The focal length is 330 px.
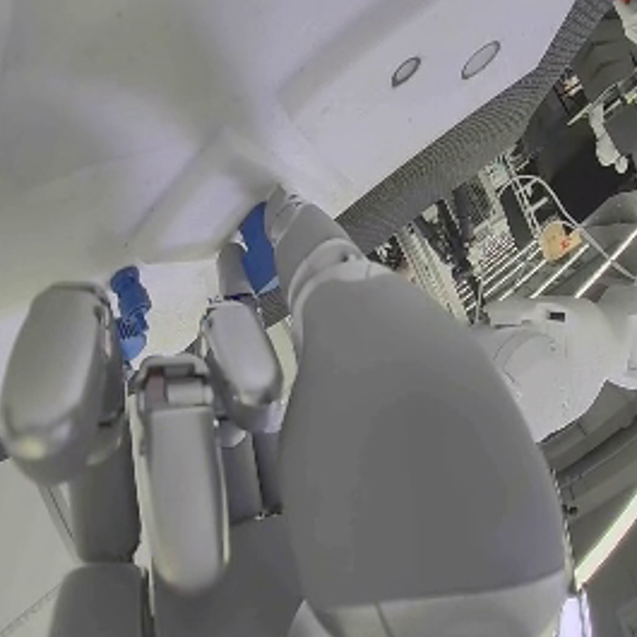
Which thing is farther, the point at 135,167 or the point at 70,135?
the point at 135,167

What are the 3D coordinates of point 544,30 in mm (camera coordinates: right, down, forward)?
(125, -127, 126)

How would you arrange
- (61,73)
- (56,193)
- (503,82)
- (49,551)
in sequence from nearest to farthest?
1. (61,73)
2. (56,193)
3. (503,82)
4. (49,551)

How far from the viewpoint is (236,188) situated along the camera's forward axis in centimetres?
11.7

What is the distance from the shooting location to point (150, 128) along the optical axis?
6.8 centimetres

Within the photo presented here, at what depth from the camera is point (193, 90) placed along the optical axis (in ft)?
0.219

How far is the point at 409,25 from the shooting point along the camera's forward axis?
85 mm

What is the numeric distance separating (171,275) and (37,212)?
0.087 metres

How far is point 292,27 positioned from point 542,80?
349 millimetres

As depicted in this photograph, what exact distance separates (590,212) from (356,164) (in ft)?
11.586

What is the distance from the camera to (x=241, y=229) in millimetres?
144

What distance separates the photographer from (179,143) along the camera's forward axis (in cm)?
7.9

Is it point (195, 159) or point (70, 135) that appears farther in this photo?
point (195, 159)

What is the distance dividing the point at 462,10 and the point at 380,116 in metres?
0.051

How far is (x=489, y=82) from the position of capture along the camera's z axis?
0.156 meters

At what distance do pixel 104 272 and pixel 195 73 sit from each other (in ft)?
0.240

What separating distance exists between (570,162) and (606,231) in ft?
2.398

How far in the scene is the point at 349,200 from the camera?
0.701 feet

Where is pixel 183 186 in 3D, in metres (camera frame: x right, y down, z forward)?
(-0.043, -0.034, 0.096)

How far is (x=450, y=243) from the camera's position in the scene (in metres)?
0.739

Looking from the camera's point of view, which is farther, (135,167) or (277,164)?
(277,164)

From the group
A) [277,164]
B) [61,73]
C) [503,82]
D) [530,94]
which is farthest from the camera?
[530,94]

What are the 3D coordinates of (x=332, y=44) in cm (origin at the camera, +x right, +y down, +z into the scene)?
(0.4, -6.1, 7.8)
